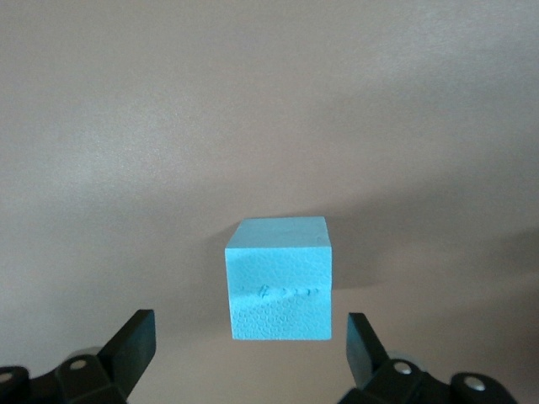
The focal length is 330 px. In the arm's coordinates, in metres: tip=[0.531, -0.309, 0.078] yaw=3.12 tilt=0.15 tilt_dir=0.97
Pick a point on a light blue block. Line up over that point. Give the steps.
Light blue block: pixel (279, 277)
Where the gripper would land: (257, 303)
Gap right in the picture ≈ 0.013 m
Gap up in the picture ≈ 0.016 m
Picture right, in the arm's axes = (cos(yaw), sin(yaw)) = (cos(3.12), sin(3.12)) = (-1.000, 0.022)
Picture up, in the arm's axes = (-sin(yaw), cos(yaw)) = (-0.022, -1.000)
Move = gap right · picture right + gap up · picture up = 0.013 · (-1.000, 0.022) + 0.016 · (-0.022, -1.000) = (-0.013, -0.016) m
New position = tip + move = (0.531, -0.309) + (-0.013, -0.016) = (0.518, -0.325) m
Distance to move = √((-0.013)² + (-0.016)²) = 0.021 m
Lined up before the move (within 0.02 m)? 0.021 ≥ 0.02, so no
